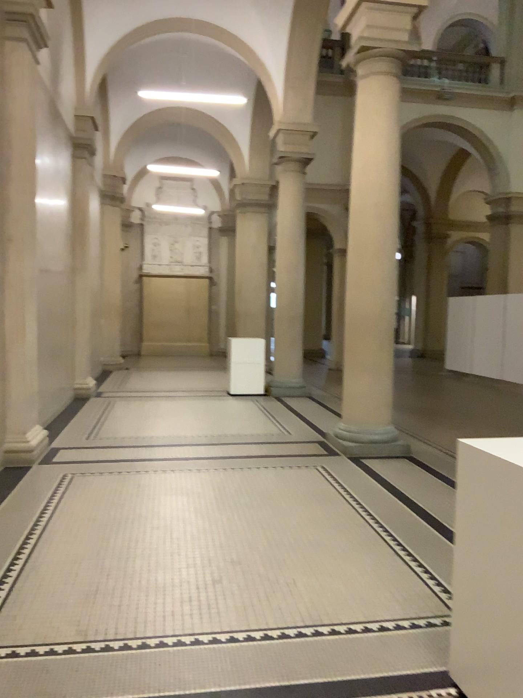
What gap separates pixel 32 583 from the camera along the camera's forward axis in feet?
10.3

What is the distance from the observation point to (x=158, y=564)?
3.38m

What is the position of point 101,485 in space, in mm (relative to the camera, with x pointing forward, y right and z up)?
(4789, -1329, -1135)

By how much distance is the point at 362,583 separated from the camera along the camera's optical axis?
126 inches

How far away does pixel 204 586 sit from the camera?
3.12 m

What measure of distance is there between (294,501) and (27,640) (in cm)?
232

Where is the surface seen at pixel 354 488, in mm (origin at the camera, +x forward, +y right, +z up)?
(4852, 762, -1173)

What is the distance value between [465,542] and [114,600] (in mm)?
1779

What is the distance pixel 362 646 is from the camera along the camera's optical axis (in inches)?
102

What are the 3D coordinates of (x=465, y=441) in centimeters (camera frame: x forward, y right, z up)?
(229, 80, -37)

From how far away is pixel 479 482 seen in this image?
6.97 feet

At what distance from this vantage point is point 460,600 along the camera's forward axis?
7.39ft

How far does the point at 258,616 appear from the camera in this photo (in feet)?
9.28

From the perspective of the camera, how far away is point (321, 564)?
3.42 m
